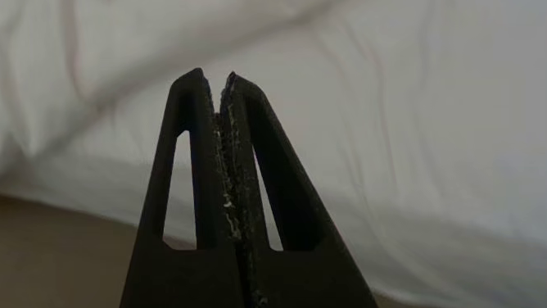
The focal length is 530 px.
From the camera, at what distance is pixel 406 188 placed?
1.481 ft

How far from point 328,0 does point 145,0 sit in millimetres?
172

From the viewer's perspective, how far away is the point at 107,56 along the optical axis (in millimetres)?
457

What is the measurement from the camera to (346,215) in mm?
479

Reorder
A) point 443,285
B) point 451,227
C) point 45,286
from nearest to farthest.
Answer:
point 451,227 < point 443,285 < point 45,286

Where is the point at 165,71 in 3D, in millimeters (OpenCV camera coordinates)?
(-104, -79, 496)

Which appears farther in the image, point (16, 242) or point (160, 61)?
point (16, 242)

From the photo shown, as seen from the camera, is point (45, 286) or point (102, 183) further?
point (45, 286)

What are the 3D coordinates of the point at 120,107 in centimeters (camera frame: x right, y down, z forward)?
(-15.8, -4.8, 52.9)

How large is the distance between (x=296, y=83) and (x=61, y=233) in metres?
0.922

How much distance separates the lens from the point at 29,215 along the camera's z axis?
4.074ft

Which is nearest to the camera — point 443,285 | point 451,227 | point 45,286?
point 451,227

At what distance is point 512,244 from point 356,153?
0.426ft

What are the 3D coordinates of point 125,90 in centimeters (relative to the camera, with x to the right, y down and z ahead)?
(-14.6, -6.2, 50.2)

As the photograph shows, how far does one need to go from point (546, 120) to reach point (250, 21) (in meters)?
0.243

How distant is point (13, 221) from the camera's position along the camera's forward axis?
49.18 inches

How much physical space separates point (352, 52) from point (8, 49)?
322 millimetres

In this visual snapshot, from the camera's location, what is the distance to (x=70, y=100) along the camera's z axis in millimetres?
475

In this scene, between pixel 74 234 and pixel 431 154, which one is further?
pixel 74 234

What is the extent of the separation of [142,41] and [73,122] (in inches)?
4.75

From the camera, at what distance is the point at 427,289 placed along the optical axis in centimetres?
53.8

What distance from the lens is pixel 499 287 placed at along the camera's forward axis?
490 millimetres

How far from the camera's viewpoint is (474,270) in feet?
1.564
